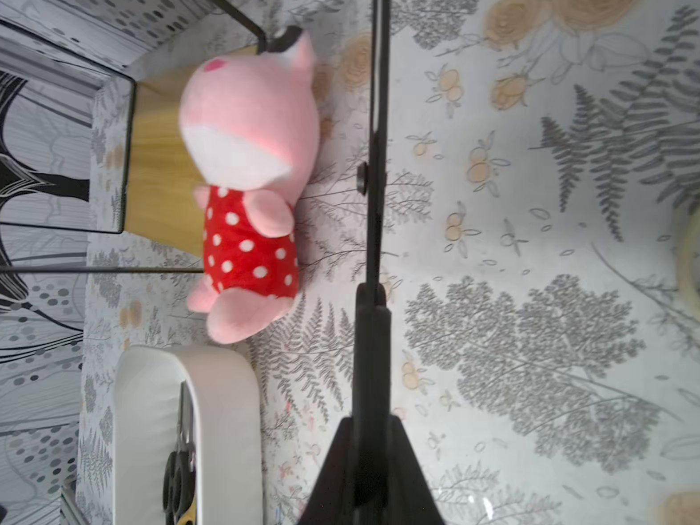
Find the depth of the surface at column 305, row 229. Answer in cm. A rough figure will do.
26
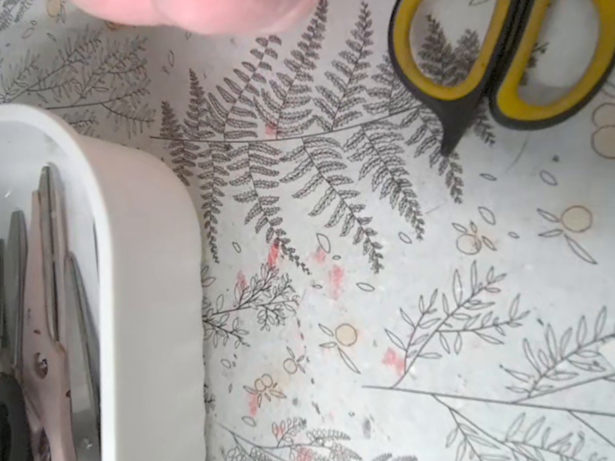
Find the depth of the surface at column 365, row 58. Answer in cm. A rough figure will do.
19
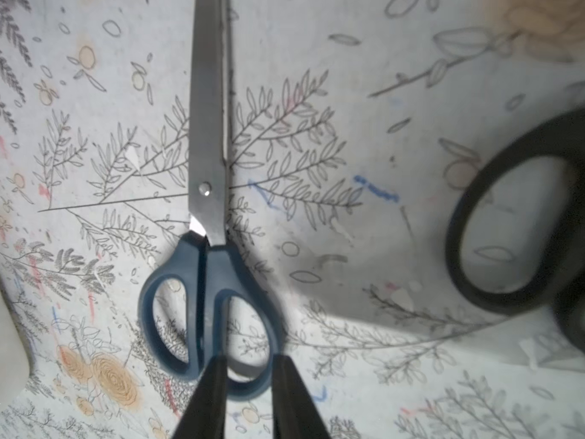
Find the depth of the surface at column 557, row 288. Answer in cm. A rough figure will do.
8
